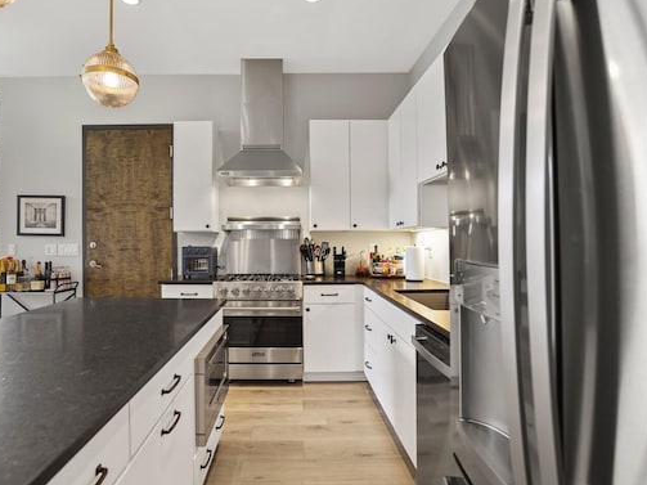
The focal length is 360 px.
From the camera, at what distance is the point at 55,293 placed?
3447 millimetres

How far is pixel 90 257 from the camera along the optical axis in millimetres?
3591

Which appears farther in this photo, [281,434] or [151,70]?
[151,70]

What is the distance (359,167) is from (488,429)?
2.89 metres

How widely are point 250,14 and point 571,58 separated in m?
2.90

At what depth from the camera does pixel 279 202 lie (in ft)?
12.6

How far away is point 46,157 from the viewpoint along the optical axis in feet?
11.8

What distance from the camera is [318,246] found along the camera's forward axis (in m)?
3.71

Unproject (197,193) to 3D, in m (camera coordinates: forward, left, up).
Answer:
(3.41, 1.22, 0.47)

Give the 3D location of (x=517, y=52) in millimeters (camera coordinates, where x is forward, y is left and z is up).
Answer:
(581, -289, 286)

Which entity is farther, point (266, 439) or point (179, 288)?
point (179, 288)

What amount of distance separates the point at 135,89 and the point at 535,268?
6.85 ft

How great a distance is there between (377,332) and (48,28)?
143 inches

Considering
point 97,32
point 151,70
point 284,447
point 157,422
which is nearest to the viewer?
point 157,422

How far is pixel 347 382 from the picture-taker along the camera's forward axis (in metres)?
3.28

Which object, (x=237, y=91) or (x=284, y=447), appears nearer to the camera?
(x=284, y=447)

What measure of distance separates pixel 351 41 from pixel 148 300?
2774 millimetres

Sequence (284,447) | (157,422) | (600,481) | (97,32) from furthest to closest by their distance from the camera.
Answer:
(97,32), (284,447), (157,422), (600,481)

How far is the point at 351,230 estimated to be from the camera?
3.68 meters

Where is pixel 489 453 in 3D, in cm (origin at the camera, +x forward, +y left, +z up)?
(80, -35, -45)

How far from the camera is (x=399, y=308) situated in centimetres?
211

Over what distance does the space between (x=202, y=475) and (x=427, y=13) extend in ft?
11.3

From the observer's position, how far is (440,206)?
9.10 ft
